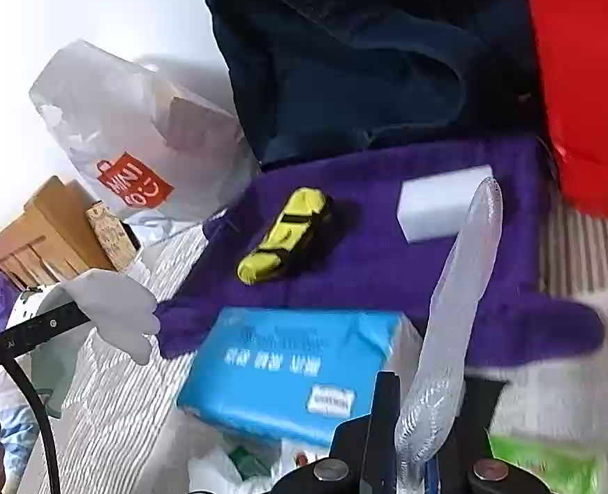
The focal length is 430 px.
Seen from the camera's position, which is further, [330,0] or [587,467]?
[330,0]

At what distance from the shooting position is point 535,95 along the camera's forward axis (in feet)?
1.17

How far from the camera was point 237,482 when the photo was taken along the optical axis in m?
0.28

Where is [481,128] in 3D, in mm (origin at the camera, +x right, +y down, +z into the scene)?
(157, -112, 357)

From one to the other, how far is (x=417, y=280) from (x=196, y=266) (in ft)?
0.79

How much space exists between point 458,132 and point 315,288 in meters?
0.19

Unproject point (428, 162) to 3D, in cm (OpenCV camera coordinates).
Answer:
(11.8, -8.3, 39.8)

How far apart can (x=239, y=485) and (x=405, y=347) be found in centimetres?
16.1

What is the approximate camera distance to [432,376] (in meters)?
0.09

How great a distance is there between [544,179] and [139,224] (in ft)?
1.85

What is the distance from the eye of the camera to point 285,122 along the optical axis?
52.8 cm

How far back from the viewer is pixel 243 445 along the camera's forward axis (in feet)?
0.98

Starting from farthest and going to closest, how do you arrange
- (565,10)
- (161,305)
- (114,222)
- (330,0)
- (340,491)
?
1. (114,222)
2. (161,305)
3. (330,0)
4. (565,10)
5. (340,491)

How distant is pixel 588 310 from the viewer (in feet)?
0.70

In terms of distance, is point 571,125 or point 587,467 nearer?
point 587,467

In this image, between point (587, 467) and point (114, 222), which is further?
point (114, 222)

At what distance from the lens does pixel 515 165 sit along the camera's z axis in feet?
1.09

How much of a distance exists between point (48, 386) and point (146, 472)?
0.383 feet

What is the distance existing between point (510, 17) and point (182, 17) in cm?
47.5

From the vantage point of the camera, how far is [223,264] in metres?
0.47

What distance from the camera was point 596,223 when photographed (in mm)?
278

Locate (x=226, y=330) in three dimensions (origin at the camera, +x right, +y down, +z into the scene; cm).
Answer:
(-5.8, 5.9, 30.5)

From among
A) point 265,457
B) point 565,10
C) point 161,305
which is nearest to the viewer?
point 565,10
